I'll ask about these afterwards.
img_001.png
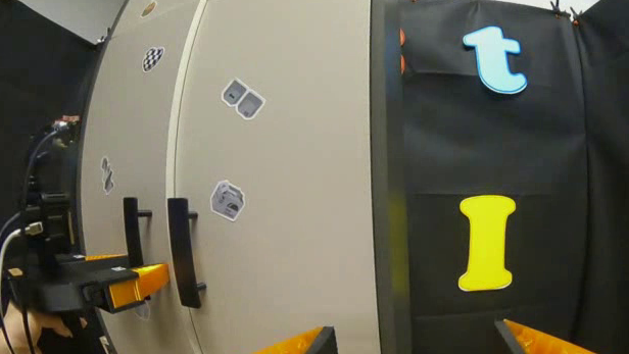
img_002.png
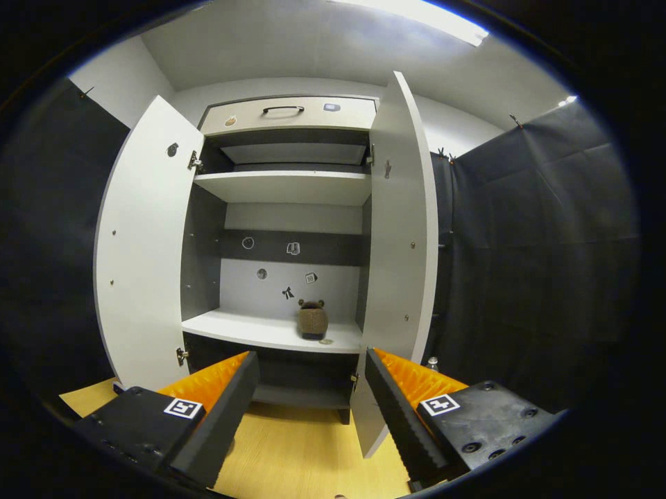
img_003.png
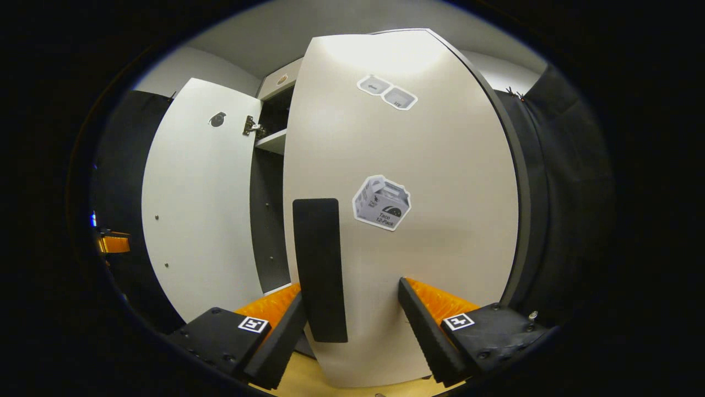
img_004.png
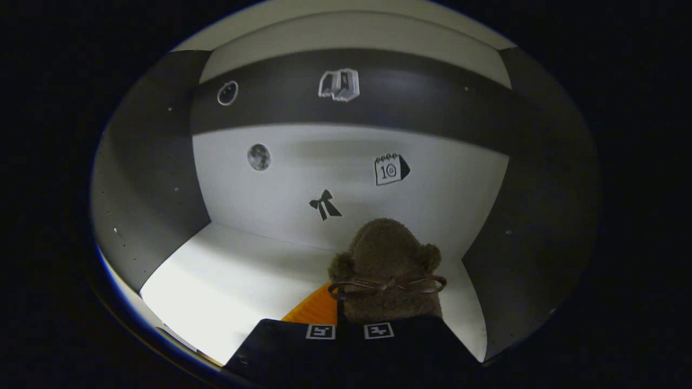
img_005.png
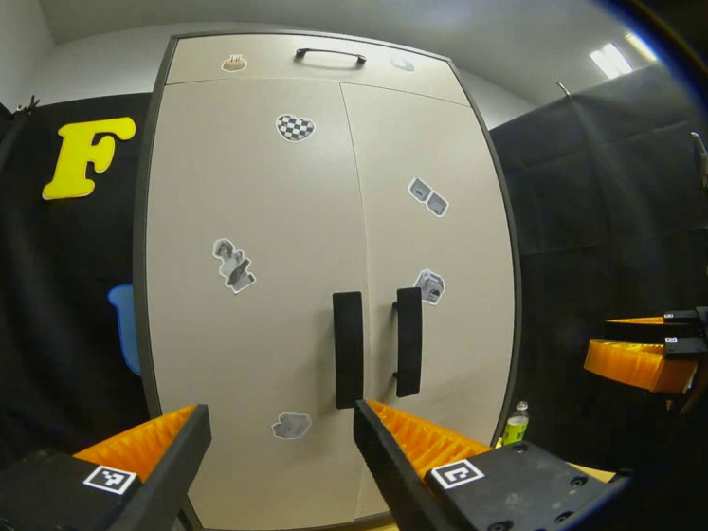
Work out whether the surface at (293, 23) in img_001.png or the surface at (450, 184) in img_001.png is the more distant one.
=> The surface at (450, 184) in img_001.png
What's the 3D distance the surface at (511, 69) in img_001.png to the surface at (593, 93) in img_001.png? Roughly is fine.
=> 11 inches
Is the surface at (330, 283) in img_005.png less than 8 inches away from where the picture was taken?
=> No
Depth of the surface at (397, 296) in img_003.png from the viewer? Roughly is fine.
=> 6 inches
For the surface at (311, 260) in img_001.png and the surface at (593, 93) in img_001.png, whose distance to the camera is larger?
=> The surface at (593, 93) in img_001.png
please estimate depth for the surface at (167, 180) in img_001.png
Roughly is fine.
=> 15 inches
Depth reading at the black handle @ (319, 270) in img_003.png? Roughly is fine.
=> 4 inches
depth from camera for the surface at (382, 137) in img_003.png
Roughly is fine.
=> 6 inches
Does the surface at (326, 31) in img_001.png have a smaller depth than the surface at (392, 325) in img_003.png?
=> No
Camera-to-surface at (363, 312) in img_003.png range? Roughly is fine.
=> 6 inches
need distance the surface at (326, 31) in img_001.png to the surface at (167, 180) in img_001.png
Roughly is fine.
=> 11 inches
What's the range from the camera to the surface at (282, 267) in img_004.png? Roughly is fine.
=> 9 inches
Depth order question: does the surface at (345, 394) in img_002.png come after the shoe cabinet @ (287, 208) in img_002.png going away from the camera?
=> No
